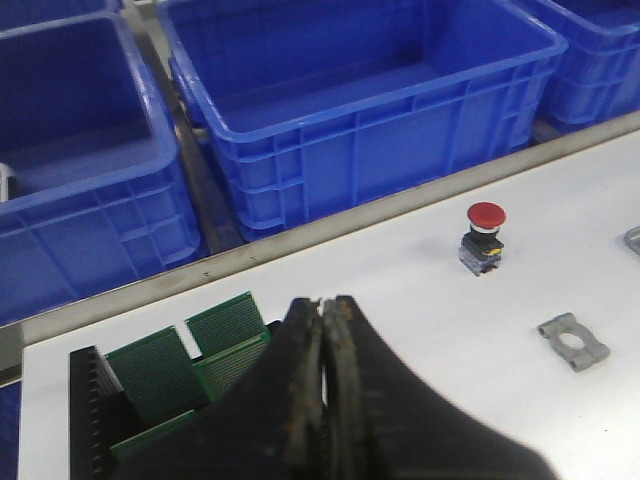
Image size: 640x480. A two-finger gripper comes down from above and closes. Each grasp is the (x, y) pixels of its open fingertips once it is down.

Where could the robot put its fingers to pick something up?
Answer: [[455, 230], [512, 240]]

